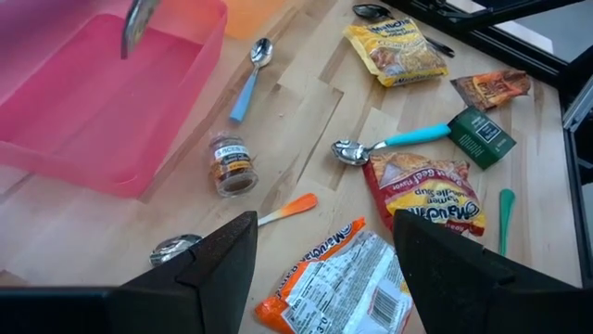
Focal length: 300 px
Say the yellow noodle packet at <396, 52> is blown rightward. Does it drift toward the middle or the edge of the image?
The edge.
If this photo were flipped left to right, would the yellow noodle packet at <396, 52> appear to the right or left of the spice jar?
Left.
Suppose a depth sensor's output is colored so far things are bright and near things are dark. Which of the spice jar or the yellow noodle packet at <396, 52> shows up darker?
The spice jar.
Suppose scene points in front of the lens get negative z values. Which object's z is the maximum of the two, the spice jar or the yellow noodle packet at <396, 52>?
The spice jar.
